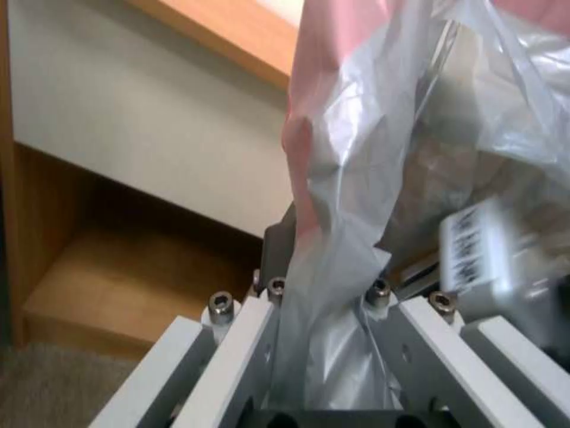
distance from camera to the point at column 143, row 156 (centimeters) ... 30.4
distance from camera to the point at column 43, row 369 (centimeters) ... 43.5
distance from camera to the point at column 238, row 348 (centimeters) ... 7.6
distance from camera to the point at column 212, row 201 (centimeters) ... 33.5
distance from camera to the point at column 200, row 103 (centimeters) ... 28.7
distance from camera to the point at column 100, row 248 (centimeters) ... 50.8
